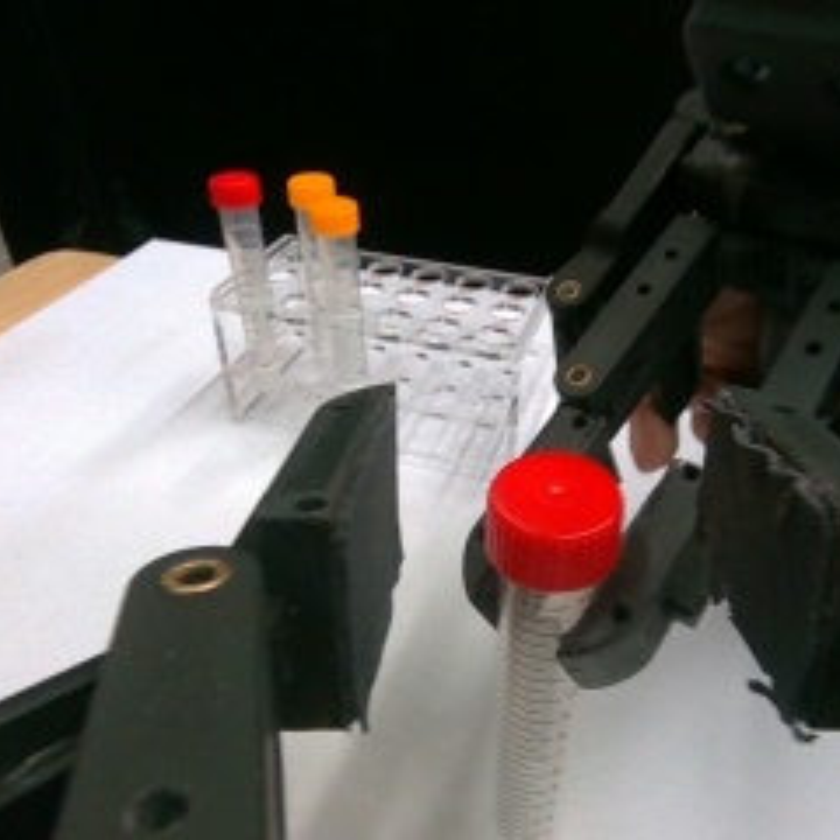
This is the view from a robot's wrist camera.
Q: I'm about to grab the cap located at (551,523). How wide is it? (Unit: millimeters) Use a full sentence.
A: For the cap located at (551,523), the width is 20mm.
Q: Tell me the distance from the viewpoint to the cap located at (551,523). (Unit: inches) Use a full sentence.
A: Seen from the camera, the cap located at (551,523) lies at a depth of 4.4in.
